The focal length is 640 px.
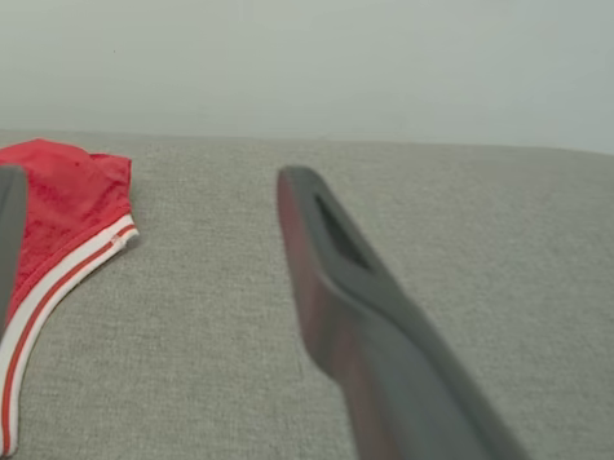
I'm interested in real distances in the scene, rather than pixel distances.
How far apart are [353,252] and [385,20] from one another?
0.567m

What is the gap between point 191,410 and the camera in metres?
0.280

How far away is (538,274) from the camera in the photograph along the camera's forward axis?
15.65 inches

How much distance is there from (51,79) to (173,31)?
141 mm

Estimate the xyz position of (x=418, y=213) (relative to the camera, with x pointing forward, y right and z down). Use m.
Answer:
(0.430, 0.067, -0.012)

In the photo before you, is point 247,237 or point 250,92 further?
point 250,92

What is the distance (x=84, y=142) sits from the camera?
0.475 meters

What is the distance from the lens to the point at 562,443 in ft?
1.010

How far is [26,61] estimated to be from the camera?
23.22 inches

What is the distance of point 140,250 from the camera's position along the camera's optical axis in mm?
356

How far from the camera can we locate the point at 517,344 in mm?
348

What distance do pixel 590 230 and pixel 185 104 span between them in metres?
0.377

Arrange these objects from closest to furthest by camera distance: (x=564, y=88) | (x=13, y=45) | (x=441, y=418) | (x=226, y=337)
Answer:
(x=441, y=418), (x=226, y=337), (x=13, y=45), (x=564, y=88)

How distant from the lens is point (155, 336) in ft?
1.008

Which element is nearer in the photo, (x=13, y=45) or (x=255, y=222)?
(x=255, y=222)

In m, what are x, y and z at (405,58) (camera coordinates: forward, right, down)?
(0.645, 0.094, -0.169)

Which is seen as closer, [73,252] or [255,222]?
[73,252]

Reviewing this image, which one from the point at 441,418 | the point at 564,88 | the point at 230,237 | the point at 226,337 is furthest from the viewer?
the point at 564,88

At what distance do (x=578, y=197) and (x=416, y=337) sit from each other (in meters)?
0.433

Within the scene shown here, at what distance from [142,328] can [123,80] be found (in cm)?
38.2

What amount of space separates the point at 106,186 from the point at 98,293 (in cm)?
7.0

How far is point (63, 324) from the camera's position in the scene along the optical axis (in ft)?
0.995

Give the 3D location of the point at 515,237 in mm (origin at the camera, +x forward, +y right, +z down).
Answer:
(425, 121, 2)
